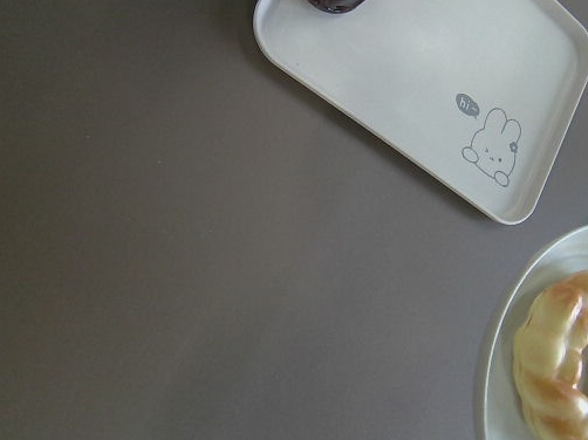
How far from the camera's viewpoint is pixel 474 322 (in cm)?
48.8

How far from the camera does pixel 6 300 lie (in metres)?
0.355

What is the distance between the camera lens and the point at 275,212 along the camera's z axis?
1.384 ft

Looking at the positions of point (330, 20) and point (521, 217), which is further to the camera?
point (521, 217)

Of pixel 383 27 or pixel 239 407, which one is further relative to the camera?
pixel 383 27

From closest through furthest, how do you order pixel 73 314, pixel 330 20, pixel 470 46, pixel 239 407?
pixel 73 314
pixel 239 407
pixel 330 20
pixel 470 46

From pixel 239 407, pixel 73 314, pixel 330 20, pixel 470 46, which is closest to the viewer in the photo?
pixel 73 314

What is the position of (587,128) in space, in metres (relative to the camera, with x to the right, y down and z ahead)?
(0.298, -0.094, 0.542)

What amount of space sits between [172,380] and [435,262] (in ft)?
0.783

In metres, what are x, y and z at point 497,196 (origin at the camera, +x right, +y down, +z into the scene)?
(0.188, -0.022, 0.497)

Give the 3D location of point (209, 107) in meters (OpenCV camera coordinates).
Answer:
(-0.062, -0.083, 0.405)

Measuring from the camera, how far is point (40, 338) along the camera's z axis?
14.25 inches

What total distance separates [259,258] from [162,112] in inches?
5.00

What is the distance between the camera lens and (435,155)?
1.556 ft

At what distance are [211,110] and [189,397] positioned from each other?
0.209 meters

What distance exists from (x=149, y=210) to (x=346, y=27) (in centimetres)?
21.6

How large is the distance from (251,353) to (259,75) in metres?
0.212

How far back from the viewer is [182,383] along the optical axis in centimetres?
39.4

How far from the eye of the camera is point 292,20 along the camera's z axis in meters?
0.429

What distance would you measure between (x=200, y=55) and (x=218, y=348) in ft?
0.706

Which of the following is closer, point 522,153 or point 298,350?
point 298,350

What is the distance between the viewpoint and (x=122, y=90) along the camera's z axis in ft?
1.259

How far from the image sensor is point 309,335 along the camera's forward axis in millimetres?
430
